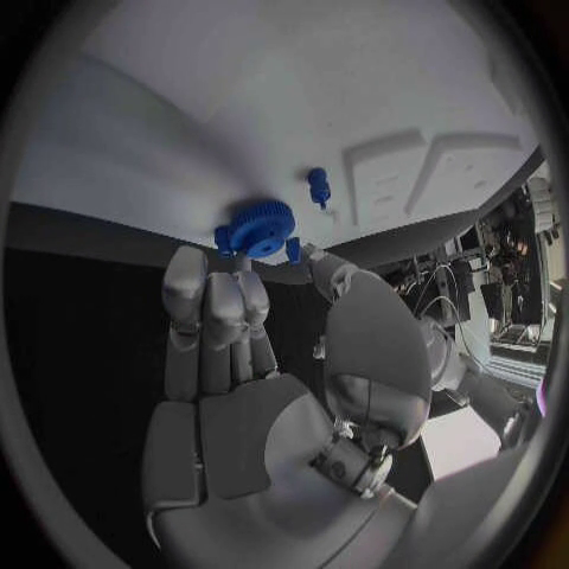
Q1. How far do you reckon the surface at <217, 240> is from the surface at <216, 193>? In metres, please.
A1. 0.049 m

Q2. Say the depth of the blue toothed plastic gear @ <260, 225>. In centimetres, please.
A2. 12.5 cm

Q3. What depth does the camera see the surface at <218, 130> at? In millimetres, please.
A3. 60 mm

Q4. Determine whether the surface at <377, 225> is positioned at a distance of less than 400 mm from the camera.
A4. Yes

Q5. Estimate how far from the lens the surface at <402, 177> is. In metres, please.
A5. 0.090 m

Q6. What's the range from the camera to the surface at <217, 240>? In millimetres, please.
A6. 144 mm

